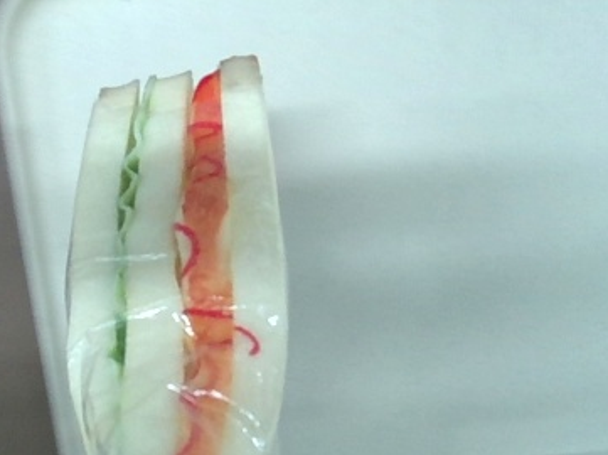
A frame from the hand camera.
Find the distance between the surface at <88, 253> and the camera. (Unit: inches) Its depth is about 5.7 in.
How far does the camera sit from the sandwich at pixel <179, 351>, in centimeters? 12.8 cm.
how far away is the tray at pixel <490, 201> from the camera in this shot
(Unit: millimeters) Close to 309 mm.
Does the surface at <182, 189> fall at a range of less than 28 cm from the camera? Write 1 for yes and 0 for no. 1
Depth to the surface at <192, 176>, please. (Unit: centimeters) That's 15.9 cm.
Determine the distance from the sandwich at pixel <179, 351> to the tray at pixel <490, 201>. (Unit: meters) 0.214 m or so.
